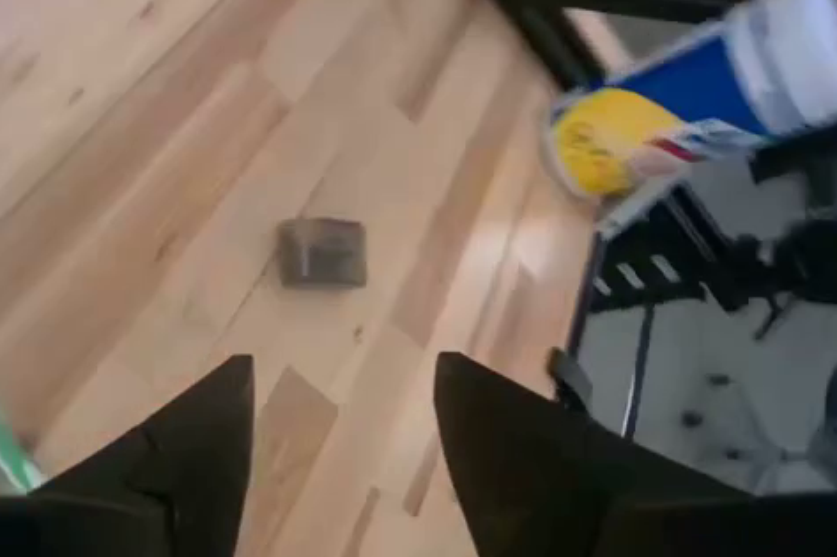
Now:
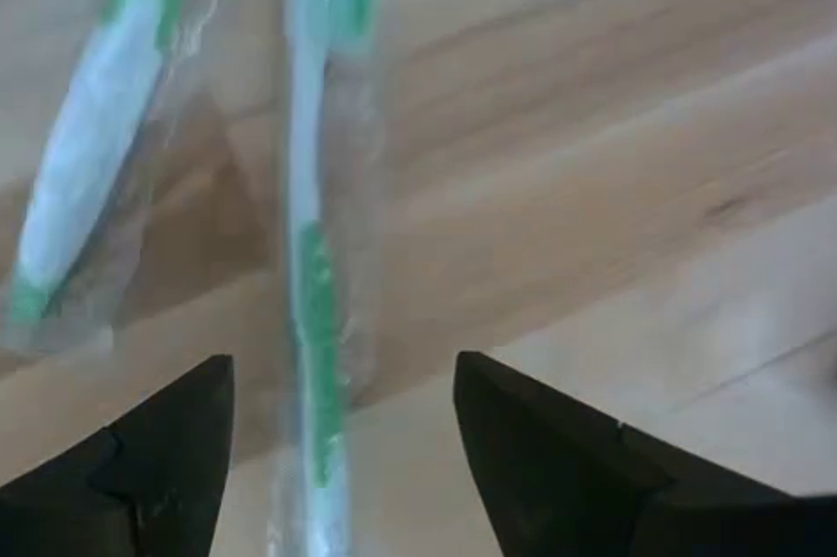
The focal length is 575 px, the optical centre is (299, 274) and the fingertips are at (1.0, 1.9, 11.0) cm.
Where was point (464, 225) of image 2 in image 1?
[30, 330]
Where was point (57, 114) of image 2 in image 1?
out of view
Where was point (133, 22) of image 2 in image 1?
out of view
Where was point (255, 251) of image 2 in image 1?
out of view
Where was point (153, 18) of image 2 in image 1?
out of view
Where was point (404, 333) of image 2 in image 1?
[36, 395]
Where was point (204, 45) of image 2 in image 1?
out of view
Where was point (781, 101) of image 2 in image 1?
[156, 192]
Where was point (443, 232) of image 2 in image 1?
[21, 340]
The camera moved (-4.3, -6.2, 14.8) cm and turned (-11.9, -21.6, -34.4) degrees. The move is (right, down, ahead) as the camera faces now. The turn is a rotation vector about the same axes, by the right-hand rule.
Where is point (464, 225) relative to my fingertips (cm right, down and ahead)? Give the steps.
Match in image 1: (30, 330)
Lens distortion: small
Without the rotation = (30, 330) rotated by (11.9, 21.6, 34.4) degrees = (298, 126)
Disparity in x = 298 − 464 = -166 px
Pixels from centre = 298 − 299 = -1 px
Depth = (focal length × move right − pixels from centre × move ahead) / disparity = (575 × (-4.3) − (-1) × 14.8) / (-166) = (-2472.5 − (-14.8)) / (-166) = -2457.7 / (-166) = 14.8 cm
Right of the camera = (x − centre x) × depth / focal length = (464 − 299) × 14.8 / 575 = 4.2 cm
Down from the camera = (y − centre y) × depth / focal length = (225 − 274) × 14.8 / 575 = -1.3 cm
From the fingertips = (right, down, depth) − fingertips = (4.2, -1.3, 14.8) − (1.0, 1.9, 11.0) = (3.2, -3.2, 3.8) cm
Would the fingertips close on that exact spot? no
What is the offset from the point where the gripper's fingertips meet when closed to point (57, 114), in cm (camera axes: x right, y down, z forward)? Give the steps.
Match in image 1: out of view, so can't triangulate
Depth by eye ≈ 11.5 cm
Right of the camera = (x − centre x) × depth / focal length = (57 − 299) × 11.5 / 575 = -4.8 cm
Down from the camera = (y − centre y) × depth / focal length = (114 − 274) × 11.5 / 575 = -3.2 cm
From the fingertips = (right, down, depth) − fingertips = (-4.8, -3.2, 11.5) − (1.0, 1.9, 11.0) = (-5.8, -5.1, 0.5) cm
Would the fingertips close on that exact spot? no
